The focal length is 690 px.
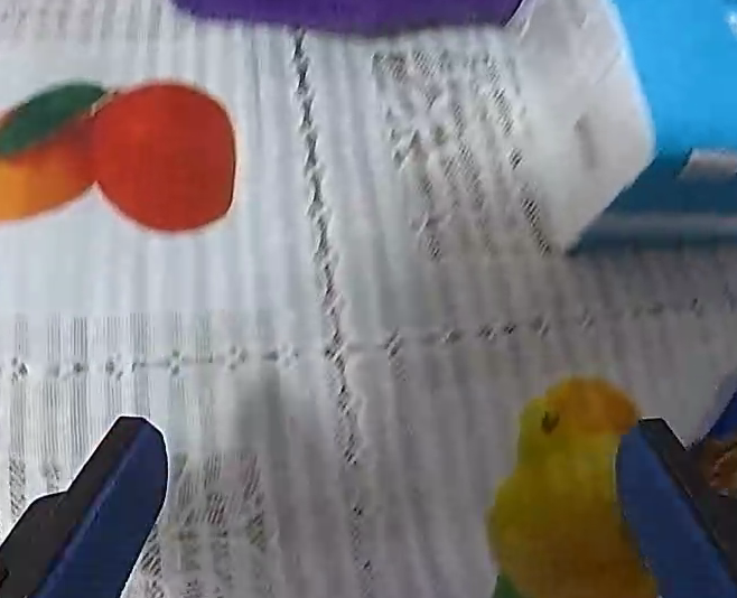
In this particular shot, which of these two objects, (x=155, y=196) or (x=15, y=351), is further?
(x=155, y=196)

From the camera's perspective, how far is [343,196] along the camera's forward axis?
18.7 cm

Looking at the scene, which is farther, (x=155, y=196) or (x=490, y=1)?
(x=490, y=1)

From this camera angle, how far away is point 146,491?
106mm

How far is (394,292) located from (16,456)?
104 millimetres

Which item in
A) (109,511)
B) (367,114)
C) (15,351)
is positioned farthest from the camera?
(367,114)

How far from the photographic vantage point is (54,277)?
0.538 ft

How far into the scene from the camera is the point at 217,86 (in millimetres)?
196

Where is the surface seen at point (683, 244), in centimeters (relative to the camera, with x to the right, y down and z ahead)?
(9.6, -1.5, 19.5)

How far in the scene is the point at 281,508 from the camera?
15.2 centimetres

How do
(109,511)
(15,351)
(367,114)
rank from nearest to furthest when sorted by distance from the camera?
(109,511), (15,351), (367,114)

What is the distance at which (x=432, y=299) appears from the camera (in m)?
0.179

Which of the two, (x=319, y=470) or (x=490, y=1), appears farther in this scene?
(x=490, y=1)

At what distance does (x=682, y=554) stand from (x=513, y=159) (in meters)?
0.141

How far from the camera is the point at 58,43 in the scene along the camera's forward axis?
0.193 meters

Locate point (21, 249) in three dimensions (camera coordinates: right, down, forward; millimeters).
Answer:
(-91, -12, 165)

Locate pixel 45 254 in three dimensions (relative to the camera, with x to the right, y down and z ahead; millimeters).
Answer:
(-84, -10, 166)

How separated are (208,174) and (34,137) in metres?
0.054

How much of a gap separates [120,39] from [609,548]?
0.203 meters

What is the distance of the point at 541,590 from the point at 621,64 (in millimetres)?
128

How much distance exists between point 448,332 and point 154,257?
0.078 meters

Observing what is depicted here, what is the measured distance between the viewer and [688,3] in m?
0.159

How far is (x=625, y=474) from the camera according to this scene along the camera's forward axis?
0.111 metres
